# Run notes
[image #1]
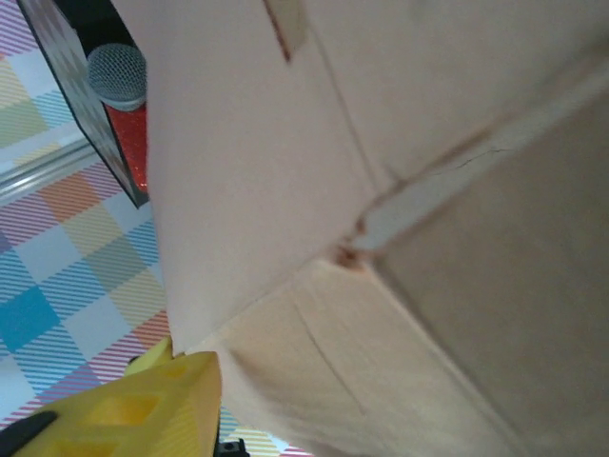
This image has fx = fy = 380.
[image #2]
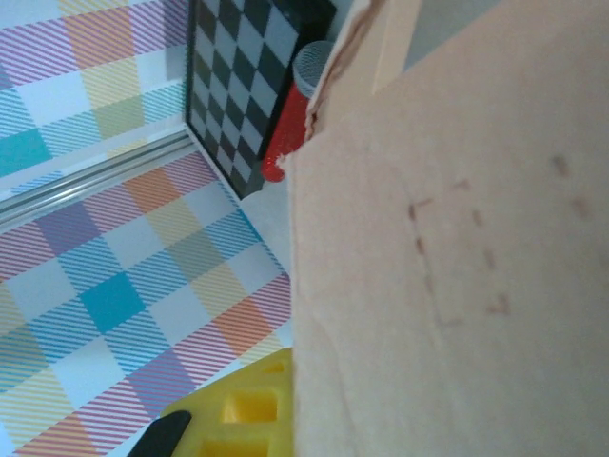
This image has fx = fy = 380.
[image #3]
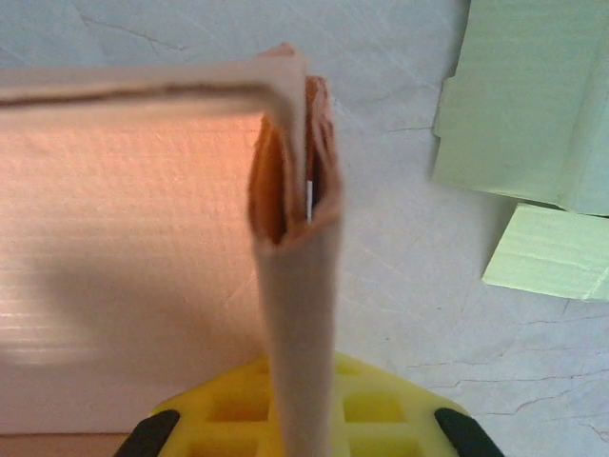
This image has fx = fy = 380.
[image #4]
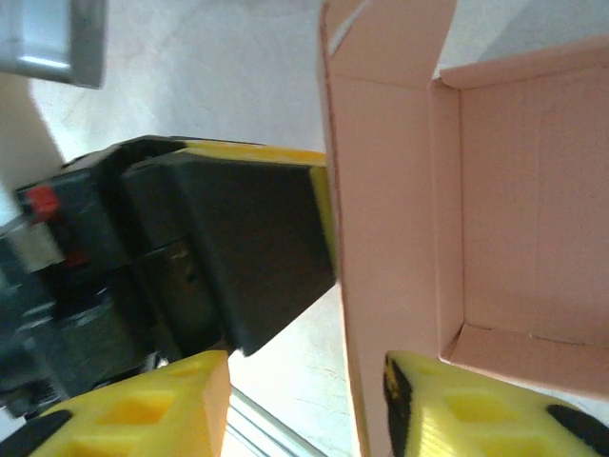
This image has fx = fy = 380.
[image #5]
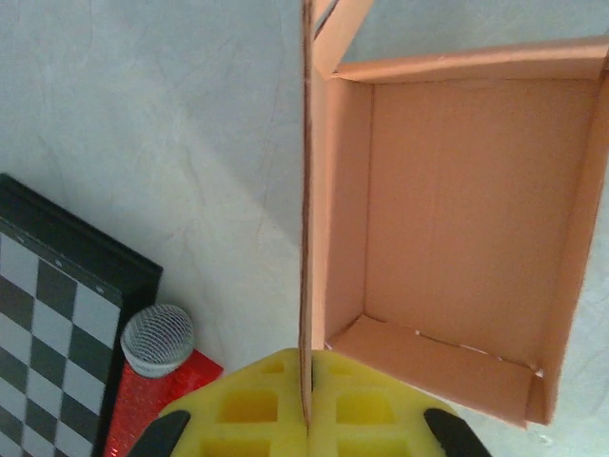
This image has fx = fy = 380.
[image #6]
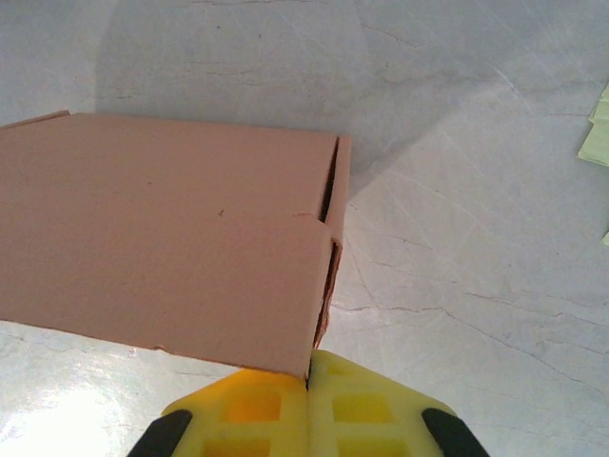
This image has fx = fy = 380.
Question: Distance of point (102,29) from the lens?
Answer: 7.5 in

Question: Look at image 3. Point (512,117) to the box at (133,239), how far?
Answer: 4.7 in

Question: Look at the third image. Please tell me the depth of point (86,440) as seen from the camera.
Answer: 4.8 in

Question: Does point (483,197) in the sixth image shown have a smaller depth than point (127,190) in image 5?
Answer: yes

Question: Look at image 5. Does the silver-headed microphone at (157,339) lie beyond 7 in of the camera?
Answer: yes

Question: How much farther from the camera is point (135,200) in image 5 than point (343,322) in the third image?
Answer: 5.8 in

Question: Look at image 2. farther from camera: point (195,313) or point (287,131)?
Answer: point (195,313)

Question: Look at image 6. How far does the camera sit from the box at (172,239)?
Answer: 3.8 in

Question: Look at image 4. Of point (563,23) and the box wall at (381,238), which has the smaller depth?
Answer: the box wall at (381,238)

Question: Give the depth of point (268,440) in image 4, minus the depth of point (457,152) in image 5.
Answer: 7.7 in

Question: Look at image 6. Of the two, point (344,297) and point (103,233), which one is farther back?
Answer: point (344,297)

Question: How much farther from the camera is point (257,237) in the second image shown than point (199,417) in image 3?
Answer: 29.9 in

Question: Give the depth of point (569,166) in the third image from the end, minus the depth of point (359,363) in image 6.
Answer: -1.8 in

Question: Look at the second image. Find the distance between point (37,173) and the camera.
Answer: 26.7 in

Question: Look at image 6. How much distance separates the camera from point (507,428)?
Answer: 8.9 in

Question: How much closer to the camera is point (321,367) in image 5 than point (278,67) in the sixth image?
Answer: 4.1 in

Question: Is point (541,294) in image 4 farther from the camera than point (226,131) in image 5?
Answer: no

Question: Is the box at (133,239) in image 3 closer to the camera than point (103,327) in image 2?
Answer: yes

